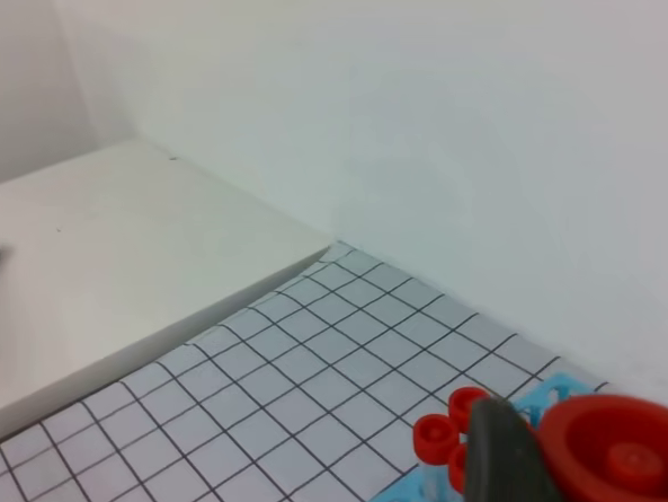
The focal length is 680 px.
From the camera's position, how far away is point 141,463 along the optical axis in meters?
0.59

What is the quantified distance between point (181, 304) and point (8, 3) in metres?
0.90

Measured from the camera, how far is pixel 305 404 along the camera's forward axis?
64.6 cm

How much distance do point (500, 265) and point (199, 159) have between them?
2.156ft

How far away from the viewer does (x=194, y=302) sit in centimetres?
84.2

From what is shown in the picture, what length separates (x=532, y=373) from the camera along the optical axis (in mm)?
638

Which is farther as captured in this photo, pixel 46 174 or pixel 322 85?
pixel 46 174

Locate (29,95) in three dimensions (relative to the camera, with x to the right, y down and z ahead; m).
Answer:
(-0.651, -0.332, 1.471)

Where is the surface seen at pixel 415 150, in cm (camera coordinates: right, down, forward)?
(8.4, -10.4, 71.9)

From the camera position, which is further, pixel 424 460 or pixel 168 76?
pixel 168 76

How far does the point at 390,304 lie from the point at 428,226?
9.8 cm

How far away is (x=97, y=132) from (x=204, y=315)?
35.67 inches

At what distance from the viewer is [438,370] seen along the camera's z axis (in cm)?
66.2

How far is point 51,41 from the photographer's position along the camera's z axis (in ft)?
4.78

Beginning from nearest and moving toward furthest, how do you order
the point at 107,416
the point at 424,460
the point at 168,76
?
the point at 424,460
the point at 107,416
the point at 168,76

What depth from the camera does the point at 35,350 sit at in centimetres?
78.7

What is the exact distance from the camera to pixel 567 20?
526 mm

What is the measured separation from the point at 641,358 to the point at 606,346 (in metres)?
0.03

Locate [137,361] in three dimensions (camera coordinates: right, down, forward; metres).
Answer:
(-0.224, 0.126, 0.778)

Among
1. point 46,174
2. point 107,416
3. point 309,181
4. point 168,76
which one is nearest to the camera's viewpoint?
point 107,416

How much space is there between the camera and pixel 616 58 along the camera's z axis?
1.664ft

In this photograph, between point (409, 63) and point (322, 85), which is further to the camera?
point (322, 85)

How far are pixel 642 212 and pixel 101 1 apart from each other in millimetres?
1042
